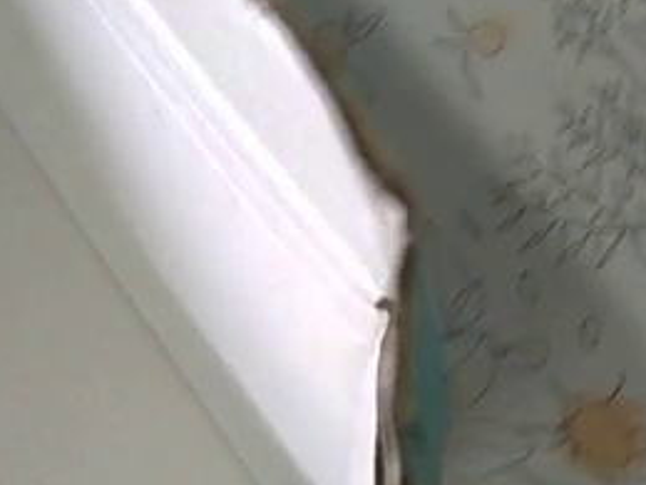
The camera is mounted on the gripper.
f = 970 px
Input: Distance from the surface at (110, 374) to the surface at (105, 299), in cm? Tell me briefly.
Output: Close to 1.7 centimetres.
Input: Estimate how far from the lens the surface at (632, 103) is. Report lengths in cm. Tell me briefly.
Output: About 20.7 centimetres.
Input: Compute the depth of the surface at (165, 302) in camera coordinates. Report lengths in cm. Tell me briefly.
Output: About 21.9 centimetres.
